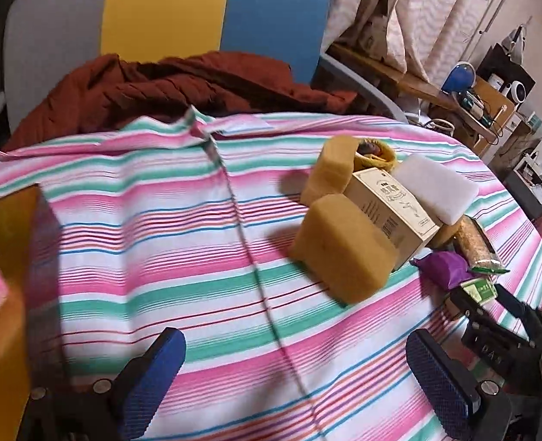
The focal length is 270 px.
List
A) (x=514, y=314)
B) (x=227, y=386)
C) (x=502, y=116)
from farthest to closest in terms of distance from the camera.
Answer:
(x=502, y=116)
(x=514, y=314)
(x=227, y=386)

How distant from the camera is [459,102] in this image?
4.192 feet

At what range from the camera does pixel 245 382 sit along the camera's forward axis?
0.482 feet

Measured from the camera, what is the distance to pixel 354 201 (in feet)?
0.84

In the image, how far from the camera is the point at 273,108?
18.03 inches

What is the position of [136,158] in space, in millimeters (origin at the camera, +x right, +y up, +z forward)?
(-155, 75, 272)

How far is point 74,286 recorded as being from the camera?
0.535ft

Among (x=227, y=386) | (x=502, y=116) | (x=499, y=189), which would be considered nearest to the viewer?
(x=227, y=386)

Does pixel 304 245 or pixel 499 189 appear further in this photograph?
pixel 499 189

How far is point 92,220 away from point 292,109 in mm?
380

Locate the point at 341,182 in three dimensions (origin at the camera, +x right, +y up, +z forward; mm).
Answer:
(68, 38, 250)

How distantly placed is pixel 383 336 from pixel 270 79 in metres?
0.47

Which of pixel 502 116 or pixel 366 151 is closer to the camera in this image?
pixel 366 151

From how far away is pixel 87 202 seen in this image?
21.9 centimetres

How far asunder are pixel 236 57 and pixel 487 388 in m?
0.58

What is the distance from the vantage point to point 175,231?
8.43 inches

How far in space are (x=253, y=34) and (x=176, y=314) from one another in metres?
0.87

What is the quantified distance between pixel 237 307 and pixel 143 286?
0.07 meters

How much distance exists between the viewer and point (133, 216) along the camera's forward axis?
0.22m

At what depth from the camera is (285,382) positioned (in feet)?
0.49

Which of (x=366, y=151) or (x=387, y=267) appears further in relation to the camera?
(x=366, y=151)

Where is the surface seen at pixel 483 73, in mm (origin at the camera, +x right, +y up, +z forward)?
(1723, 1341, 1435)

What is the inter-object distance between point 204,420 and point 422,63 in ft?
5.57
